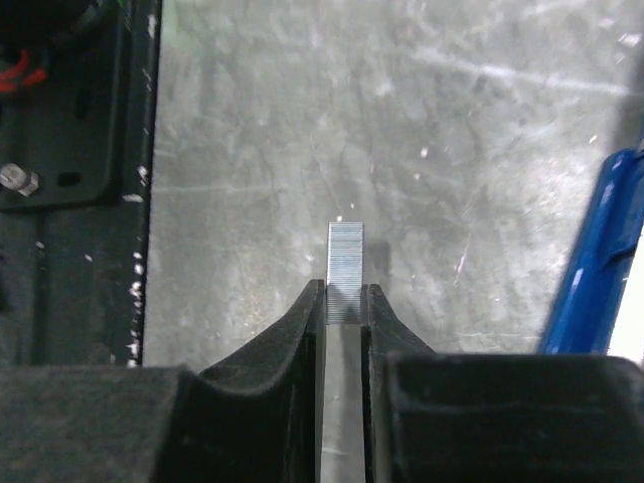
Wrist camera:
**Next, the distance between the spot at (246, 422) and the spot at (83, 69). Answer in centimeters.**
It comes to 20.7cm.

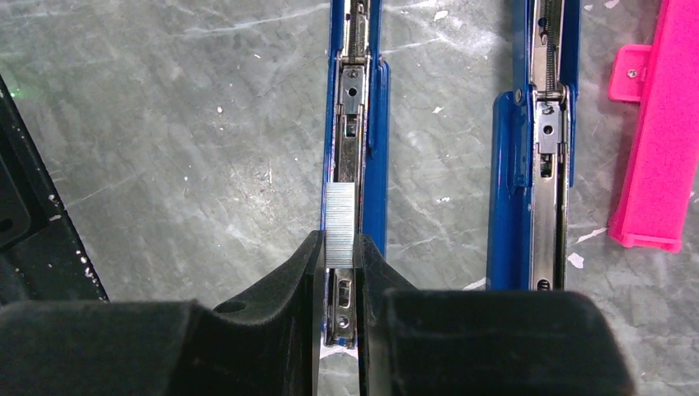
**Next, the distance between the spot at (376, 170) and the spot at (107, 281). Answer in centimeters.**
It comes to 17.9cm.

